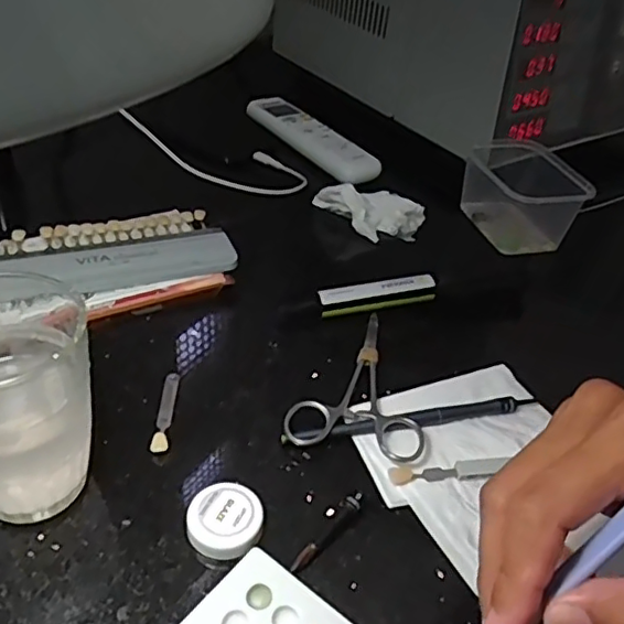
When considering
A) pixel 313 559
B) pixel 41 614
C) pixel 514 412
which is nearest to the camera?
pixel 41 614

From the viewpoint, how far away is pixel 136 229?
0.432m

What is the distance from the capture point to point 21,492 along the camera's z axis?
0.837ft

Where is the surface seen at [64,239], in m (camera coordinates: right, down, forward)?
(-0.163, -0.047, 0.415)

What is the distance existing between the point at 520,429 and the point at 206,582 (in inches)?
7.12

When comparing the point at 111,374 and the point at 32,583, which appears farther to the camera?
the point at 111,374

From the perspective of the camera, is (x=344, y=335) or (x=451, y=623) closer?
(x=451, y=623)

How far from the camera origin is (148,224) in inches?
17.11

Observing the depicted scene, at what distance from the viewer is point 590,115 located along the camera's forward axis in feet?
2.189

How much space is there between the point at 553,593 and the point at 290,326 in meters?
0.225

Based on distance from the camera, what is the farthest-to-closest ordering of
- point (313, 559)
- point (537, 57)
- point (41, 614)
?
point (537, 57), point (313, 559), point (41, 614)

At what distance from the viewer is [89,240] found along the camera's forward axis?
42.1cm

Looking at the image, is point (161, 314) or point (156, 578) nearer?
point (156, 578)

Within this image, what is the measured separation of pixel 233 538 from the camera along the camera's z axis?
0.875 ft

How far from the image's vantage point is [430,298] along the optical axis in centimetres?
41.1

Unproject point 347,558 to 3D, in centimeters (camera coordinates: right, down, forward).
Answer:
(1.6, 10.8, 27.6)

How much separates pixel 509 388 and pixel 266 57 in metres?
0.605

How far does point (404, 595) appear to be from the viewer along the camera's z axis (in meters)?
0.265

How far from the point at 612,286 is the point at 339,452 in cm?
40.9

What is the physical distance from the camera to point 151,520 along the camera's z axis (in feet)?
0.921

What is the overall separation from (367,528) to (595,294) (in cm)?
43.1

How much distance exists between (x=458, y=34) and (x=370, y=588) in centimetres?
50.1

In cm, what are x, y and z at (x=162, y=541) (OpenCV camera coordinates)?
(-6.5, 10.0, 27.4)
